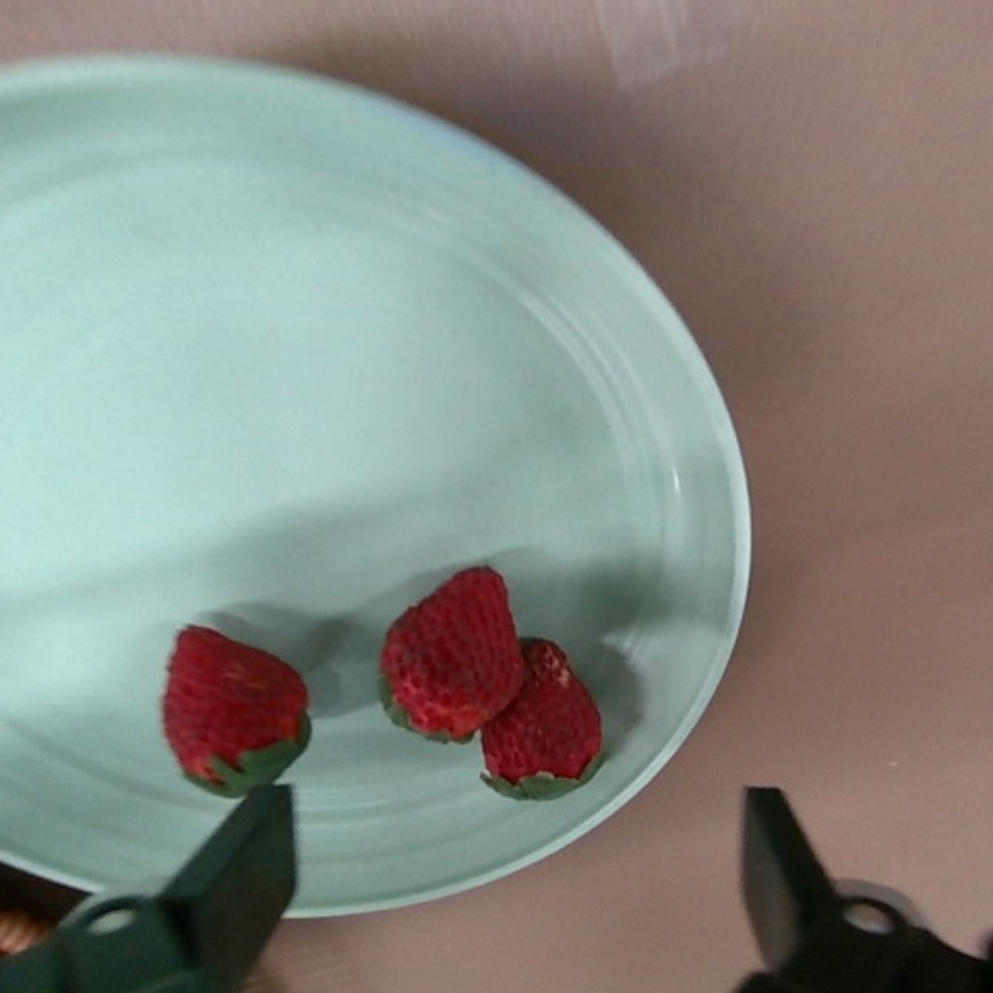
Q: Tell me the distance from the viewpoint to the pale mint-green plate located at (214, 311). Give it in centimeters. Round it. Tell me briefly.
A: Depth: 15 centimetres.
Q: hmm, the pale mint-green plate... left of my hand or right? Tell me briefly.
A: Looks like left.
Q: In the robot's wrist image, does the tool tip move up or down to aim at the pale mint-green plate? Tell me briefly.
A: Should be up.
